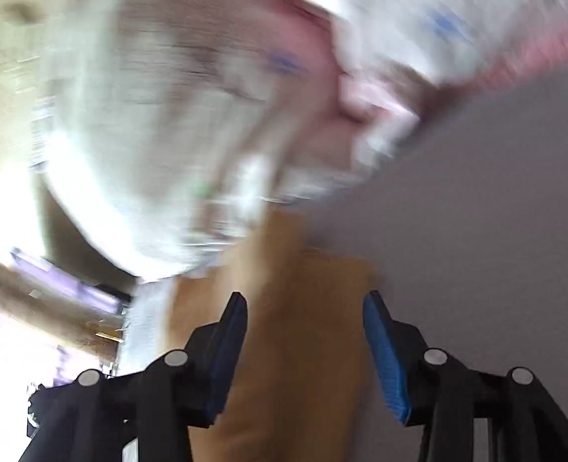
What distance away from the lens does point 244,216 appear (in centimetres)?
38.9

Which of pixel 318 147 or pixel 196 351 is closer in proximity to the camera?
pixel 196 351

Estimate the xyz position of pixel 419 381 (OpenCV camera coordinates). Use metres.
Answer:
(0.036, 0.041, 0.070)

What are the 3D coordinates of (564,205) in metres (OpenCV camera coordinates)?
(0.166, -0.015, 0.123)

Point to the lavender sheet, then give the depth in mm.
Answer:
(555, 224), 125 mm

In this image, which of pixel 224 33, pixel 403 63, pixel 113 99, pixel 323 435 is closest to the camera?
pixel 323 435

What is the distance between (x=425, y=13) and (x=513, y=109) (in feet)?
0.327

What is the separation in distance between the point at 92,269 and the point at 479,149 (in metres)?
1.081

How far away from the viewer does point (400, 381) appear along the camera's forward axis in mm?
71

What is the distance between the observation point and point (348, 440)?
0.556 feet

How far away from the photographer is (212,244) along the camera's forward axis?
1.448ft

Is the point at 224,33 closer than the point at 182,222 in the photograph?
Yes

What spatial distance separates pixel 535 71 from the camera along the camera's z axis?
15.9 centimetres

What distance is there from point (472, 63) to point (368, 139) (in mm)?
123

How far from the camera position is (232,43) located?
243mm

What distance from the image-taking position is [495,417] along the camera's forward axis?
5.8 centimetres

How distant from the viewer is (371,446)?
0.156 metres

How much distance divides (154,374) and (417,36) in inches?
9.60

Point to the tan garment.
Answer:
(300, 373)
